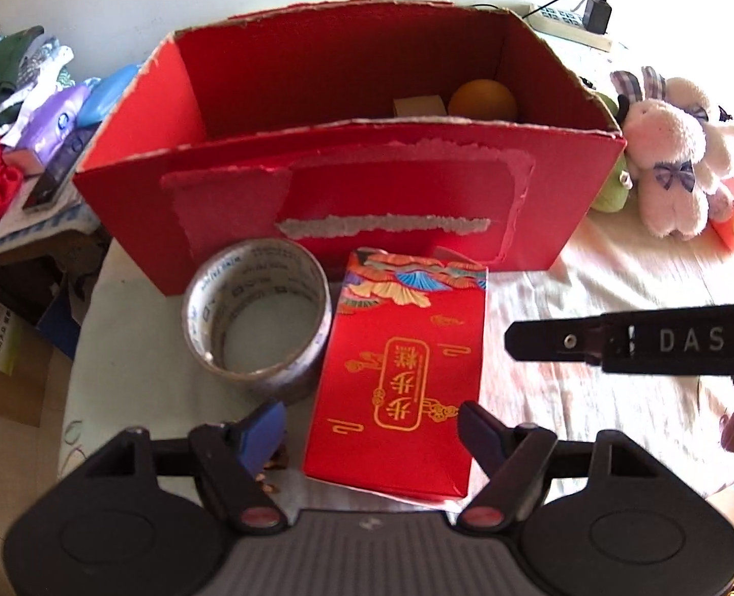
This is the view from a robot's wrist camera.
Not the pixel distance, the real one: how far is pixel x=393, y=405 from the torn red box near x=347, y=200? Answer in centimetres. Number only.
10.2
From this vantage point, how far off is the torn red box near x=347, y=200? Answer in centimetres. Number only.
18.5
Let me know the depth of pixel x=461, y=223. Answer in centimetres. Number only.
20.7
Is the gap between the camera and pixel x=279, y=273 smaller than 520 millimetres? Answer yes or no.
yes
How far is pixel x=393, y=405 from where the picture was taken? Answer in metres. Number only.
0.171
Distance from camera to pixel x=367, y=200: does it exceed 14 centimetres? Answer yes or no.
yes
